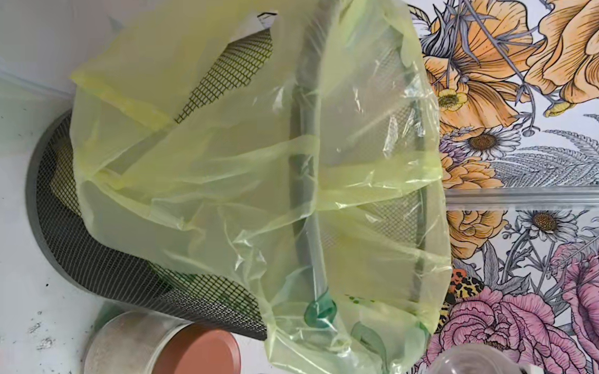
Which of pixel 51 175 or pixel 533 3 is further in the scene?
pixel 533 3

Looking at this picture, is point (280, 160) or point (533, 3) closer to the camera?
point (280, 160)

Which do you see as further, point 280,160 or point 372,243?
point 372,243

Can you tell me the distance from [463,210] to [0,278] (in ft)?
2.968

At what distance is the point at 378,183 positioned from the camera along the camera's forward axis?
32.6 centimetres

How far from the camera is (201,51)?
17.5 cm

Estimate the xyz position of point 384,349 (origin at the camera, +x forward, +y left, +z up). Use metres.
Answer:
(0.214, -0.054, -0.096)

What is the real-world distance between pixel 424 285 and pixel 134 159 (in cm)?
24.1

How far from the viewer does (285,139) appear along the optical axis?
0.143m

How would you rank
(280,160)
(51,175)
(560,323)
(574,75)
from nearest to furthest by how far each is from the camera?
(280,160) < (51,175) < (574,75) < (560,323)

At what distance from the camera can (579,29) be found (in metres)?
0.474

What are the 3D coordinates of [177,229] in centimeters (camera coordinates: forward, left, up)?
(14.6, 4.8, -1.6)

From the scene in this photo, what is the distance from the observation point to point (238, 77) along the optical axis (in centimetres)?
16.2

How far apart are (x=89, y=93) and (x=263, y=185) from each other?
88 mm

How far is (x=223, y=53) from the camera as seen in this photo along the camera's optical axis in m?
0.177

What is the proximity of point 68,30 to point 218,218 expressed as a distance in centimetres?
27.9

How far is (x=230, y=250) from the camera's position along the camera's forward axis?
14.0cm

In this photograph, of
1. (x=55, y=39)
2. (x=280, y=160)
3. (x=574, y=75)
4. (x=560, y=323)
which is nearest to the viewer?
(x=280, y=160)

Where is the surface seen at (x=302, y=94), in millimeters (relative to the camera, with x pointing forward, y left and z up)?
(144, -2, 34)

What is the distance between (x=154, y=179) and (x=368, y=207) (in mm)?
219

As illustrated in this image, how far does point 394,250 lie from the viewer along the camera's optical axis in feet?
1.024

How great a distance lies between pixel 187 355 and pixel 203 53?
0.705ft

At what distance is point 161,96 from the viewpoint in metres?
0.164
